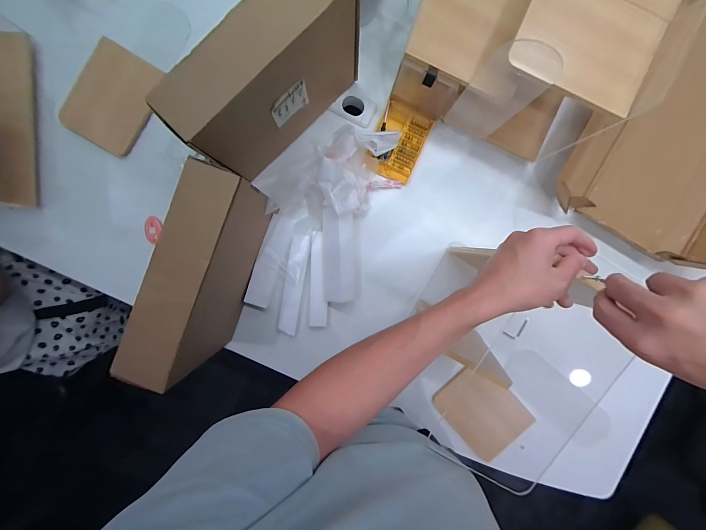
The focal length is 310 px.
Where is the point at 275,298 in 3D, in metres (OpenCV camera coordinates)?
(-0.173, 0.074, 0.699)

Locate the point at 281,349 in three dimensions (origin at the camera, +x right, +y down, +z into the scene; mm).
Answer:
(-162, 190, 711)

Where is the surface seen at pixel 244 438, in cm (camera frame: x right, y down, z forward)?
(-10.0, 16.0, 29.0)

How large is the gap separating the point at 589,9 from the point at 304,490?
70.5 cm

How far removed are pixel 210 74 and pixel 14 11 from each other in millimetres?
510

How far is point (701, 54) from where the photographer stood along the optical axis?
0.670 metres

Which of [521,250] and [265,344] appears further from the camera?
[265,344]

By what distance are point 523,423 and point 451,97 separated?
2.390 ft

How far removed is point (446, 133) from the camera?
703 mm

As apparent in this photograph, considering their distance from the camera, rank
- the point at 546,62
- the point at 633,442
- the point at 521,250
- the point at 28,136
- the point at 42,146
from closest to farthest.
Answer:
the point at 521,250
the point at 546,62
the point at 28,136
the point at 42,146
the point at 633,442

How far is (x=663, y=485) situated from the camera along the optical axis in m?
1.332

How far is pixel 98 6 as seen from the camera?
643mm

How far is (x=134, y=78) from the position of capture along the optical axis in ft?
2.100

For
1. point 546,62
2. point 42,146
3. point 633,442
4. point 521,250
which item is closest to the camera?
point 521,250

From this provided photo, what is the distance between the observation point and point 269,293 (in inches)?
27.12

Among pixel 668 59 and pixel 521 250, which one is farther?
pixel 668 59

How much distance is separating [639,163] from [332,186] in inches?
27.48

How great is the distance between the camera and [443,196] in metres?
0.718

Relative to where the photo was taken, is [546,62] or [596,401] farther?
[596,401]

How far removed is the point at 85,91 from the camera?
546 mm

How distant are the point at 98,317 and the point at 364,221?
2.906 ft

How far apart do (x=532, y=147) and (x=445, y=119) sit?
19.9cm

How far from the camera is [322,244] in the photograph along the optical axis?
27.32 inches
